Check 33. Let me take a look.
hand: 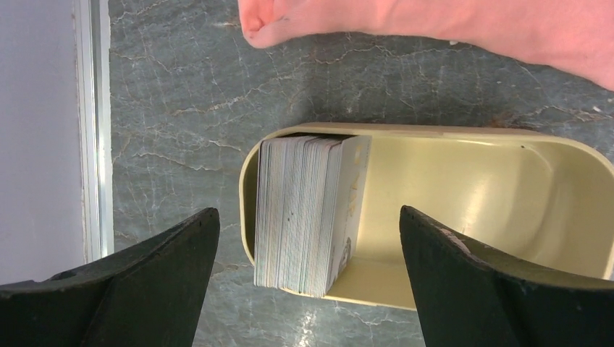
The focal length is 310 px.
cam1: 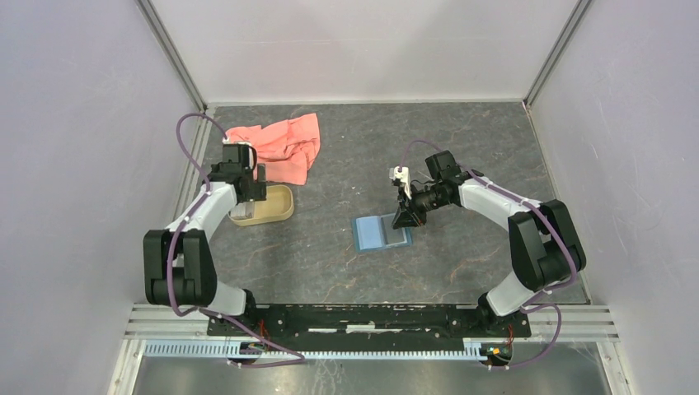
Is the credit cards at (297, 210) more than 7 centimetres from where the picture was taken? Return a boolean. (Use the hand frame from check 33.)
True
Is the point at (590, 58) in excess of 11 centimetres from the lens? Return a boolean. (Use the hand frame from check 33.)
True
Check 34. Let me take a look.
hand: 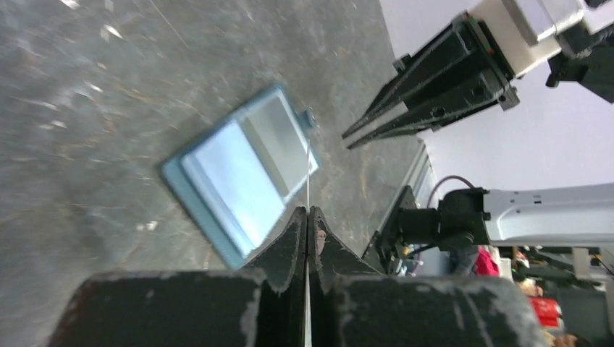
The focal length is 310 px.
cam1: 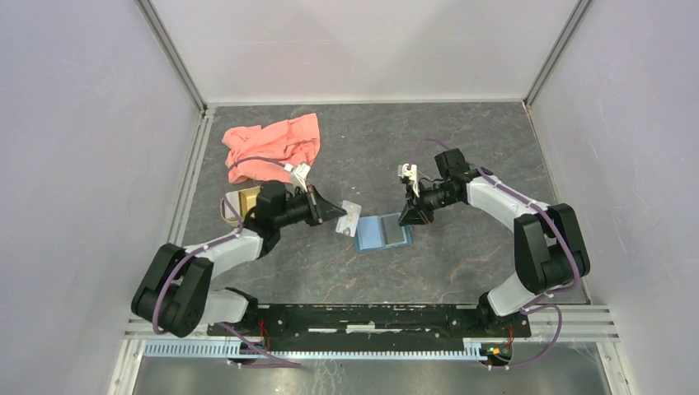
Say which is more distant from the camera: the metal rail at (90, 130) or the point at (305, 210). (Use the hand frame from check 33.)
The metal rail at (90, 130)
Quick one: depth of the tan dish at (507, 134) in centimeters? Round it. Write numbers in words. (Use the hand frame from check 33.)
Fifteen centimetres
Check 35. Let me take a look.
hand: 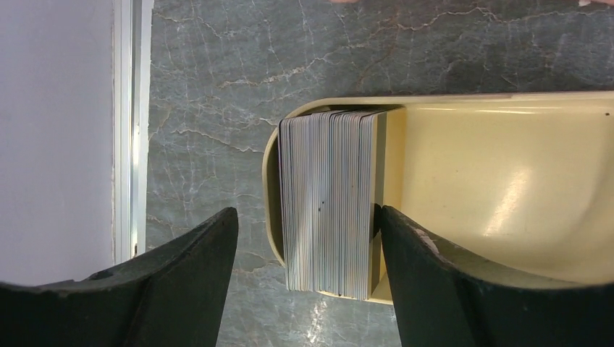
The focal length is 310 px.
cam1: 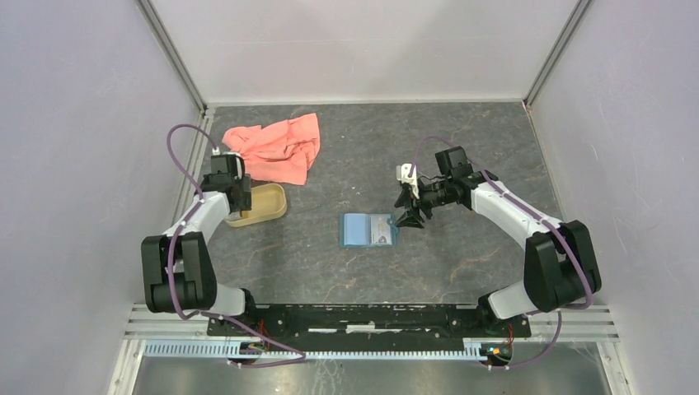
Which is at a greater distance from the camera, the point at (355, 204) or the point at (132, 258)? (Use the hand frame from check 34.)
The point at (355, 204)
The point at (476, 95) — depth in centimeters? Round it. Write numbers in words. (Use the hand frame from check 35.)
Fifteen centimetres
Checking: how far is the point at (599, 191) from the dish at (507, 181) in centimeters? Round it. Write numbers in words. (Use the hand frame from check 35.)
Four centimetres
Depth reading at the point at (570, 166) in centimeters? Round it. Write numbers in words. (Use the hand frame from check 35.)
Fifteen centimetres
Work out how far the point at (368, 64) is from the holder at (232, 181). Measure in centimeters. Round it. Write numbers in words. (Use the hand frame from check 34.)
Forty centimetres
